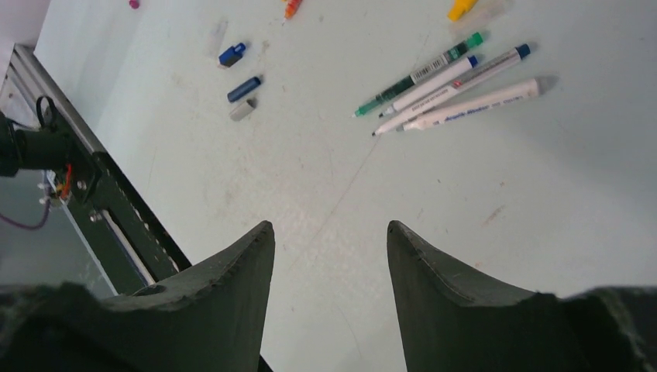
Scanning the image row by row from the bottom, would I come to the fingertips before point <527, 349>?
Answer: no
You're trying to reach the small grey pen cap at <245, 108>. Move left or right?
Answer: left
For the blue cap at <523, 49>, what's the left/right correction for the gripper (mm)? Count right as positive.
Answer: 139
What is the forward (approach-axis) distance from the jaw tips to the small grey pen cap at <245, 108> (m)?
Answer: 0.216
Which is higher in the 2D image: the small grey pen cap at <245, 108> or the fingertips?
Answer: the small grey pen cap at <245, 108>
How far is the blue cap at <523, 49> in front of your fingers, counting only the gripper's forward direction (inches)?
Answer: 5.7
